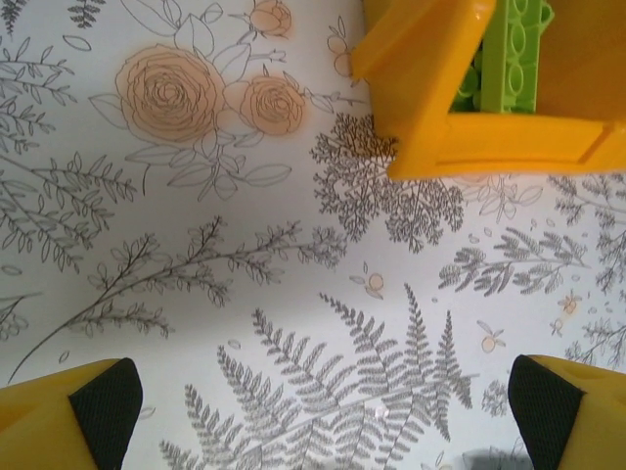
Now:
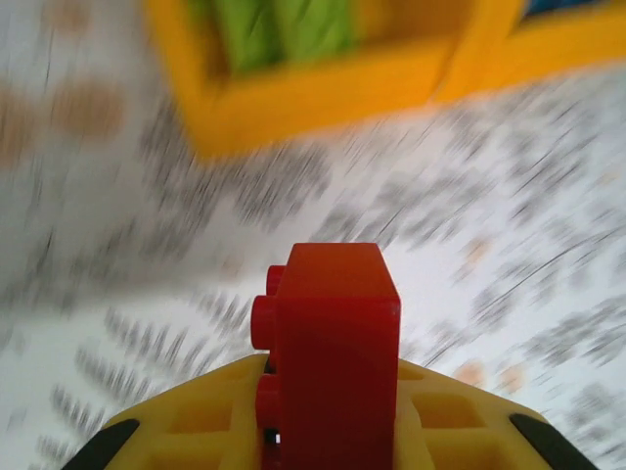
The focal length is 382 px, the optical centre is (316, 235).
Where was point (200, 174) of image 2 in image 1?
[362, 188]
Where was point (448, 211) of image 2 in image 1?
[551, 266]
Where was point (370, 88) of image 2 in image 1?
[545, 143]
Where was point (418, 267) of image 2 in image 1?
[524, 314]
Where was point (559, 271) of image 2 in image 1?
out of view
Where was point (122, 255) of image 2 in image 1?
[281, 251]
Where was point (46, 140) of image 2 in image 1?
[233, 123]
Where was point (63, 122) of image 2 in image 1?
[251, 110]
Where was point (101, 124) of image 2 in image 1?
[285, 120]
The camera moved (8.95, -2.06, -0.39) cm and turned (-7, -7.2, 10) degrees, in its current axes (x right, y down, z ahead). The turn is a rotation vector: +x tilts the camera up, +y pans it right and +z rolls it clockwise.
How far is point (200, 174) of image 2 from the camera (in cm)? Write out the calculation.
In image 1: (362, 188)
Lens distortion: small
Without the rotation = (362, 188) rotated by (7, 7.2, -10) degrees = (400, 126)
Parallax in x = 400 − 200 = 200 px
Pixels from centre = 400 − 316 = 84 px
Depth = (focal length × move right − pixels from centre × move ahead) / parallax = (382 × 8.95 − 84 × (-0.39)) / 200 = (3418.9 − (-32.76)) / 200 = 3451.66 / 200 = 17.3 cm
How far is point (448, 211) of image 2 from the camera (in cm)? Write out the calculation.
In image 1: (551, 266)
Lens distortion: small
Without the rotation = (551, 266) rotated by (7, 7.2, -10) degrees = (622, 170)
Parallax in x = 622 − 448 = 174 px
Pixels from centre = 622 − 316 = 306 px
Depth = (focal length × move right − pixels from centre × move ahead) / parallax = (382 × 8.95 − 306 × (-0.39)) / 174 = (3418.9 − (-119.34)) / 174 = 3538.24 / 174 = 20.3 cm
